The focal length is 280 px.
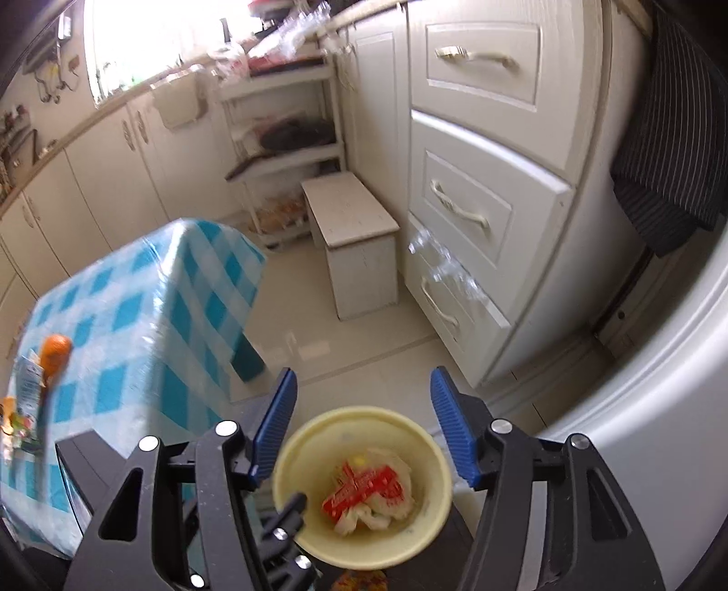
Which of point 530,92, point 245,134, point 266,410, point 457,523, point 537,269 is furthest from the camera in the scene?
point 245,134

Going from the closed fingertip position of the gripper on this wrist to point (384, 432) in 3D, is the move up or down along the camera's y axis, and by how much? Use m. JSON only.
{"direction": "down", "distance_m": 0.142}

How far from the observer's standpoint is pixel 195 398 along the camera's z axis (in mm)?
287

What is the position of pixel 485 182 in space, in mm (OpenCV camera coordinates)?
(159, -161, 318)

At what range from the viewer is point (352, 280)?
27.43 inches

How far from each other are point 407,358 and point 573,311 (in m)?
0.422

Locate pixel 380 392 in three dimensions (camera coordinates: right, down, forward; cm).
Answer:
(3.8, 20.6, 63.7)

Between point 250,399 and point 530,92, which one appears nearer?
point 530,92

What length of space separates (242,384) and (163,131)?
0.953 meters

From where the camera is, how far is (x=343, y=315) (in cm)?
77.0

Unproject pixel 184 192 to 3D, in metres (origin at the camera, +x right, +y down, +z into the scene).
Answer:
(-0.734, -0.454, 0.901)

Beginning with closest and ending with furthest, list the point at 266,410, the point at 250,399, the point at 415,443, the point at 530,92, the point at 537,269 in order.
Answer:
the point at 266,410 < the point at 530,92 < the point at 537,269 < the point at 415,443 < the point at 250,399

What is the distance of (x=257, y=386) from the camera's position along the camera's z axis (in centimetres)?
65.3

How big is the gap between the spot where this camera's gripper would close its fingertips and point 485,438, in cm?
6.7

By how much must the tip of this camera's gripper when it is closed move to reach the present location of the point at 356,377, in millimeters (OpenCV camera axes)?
(-21, 140, 537)

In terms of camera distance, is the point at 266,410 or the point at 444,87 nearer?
the point at 266,410

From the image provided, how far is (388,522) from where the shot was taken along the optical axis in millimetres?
370

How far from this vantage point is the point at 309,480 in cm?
34.5

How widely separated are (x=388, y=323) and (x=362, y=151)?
49.7cm

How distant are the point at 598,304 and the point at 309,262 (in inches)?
36.80

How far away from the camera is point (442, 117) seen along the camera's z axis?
1.128 ft

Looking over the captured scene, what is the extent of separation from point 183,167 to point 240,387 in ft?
2.818

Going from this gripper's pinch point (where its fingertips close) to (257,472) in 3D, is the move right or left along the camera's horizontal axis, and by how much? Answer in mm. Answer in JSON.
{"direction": "left", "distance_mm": 31}

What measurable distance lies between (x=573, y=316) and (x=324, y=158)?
0.894m

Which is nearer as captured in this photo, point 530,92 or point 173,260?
point 530,92

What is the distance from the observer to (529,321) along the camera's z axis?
0.376m

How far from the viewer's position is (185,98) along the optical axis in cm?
57.2
